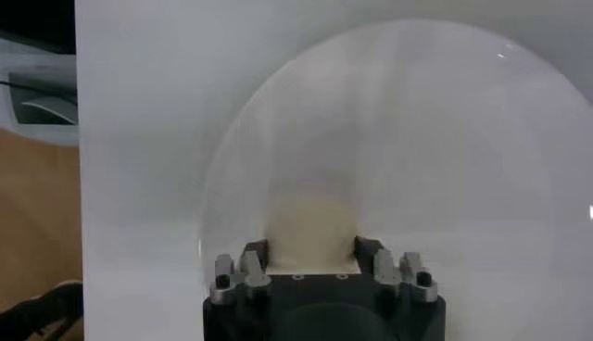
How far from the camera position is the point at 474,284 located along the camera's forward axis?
0.789ft

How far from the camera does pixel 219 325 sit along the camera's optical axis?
133 millimetres

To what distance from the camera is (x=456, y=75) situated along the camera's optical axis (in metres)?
0.217

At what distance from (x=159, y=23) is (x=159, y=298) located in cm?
21.5

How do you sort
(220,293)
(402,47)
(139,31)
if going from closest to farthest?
(220,293) → (402,47) → (139,31)

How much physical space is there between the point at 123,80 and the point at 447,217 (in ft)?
0.890

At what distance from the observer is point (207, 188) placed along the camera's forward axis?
22.6 cm

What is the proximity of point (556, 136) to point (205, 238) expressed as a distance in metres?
0.270

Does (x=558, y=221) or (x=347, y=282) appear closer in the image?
(x=347, y=282)

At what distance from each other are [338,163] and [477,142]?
106mm

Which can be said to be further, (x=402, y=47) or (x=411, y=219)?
(x=411, y=219)

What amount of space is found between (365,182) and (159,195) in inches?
6.30

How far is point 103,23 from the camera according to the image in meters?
0.230

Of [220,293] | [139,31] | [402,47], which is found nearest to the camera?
[220,293]

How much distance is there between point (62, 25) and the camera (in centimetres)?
64.1

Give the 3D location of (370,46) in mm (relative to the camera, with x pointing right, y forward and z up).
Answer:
(49, 209, 89)

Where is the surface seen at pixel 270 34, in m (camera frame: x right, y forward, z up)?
(-0.022, 0.230, 0.107)

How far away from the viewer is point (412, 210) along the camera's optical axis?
23.5cm

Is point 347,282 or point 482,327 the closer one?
point 347,282

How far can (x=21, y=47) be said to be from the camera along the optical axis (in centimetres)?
67.7

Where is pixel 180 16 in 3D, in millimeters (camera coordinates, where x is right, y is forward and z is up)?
(-90, 230, 122)

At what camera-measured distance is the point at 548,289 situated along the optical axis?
238 millimetres

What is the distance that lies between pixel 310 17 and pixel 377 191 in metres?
0.141
